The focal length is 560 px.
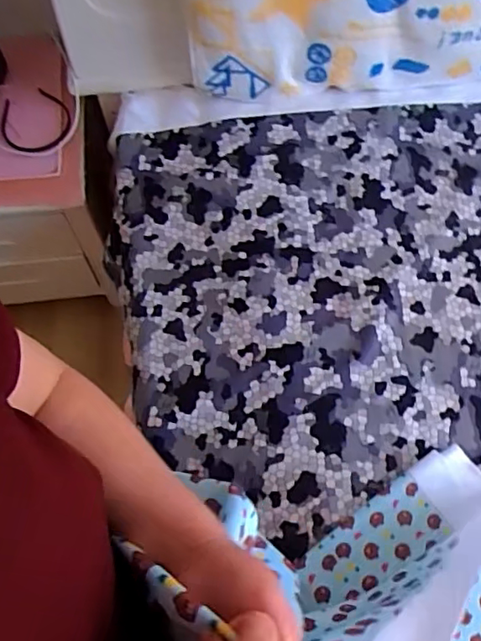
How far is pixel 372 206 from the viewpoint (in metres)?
0.978

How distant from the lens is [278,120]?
3.455 feet

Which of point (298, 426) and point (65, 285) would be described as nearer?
point (298, 426)

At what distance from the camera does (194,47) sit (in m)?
0.953

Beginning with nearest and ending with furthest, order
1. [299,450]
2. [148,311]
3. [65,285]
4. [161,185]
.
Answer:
[299,450]
[148,311]
[161,185]
[65,285]

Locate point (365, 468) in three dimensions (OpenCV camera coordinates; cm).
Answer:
(18.0, 21.4, 79.1)

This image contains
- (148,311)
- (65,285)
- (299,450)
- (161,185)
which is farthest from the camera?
(65,285)

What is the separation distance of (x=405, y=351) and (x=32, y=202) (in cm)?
73.5

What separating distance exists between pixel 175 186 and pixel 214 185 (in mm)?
70

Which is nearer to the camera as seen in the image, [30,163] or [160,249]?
[160,249]

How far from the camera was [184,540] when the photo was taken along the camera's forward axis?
1.245 ft

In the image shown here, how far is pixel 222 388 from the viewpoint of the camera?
2.812ft

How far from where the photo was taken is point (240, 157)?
1027 mm

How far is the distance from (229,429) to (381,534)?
260 millimetres

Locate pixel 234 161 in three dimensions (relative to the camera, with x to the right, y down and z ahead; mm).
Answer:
(-10, -287, 1020)

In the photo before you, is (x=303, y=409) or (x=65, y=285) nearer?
(x=303, y=409)

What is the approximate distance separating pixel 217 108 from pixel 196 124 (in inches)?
1.99

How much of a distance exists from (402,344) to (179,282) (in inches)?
14.95

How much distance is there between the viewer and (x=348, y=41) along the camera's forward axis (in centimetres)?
95.5

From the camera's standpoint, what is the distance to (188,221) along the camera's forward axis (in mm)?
988

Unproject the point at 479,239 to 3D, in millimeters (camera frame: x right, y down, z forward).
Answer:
(418, -141, 962)

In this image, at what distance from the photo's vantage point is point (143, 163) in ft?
3.412

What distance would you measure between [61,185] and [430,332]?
0.714 metres
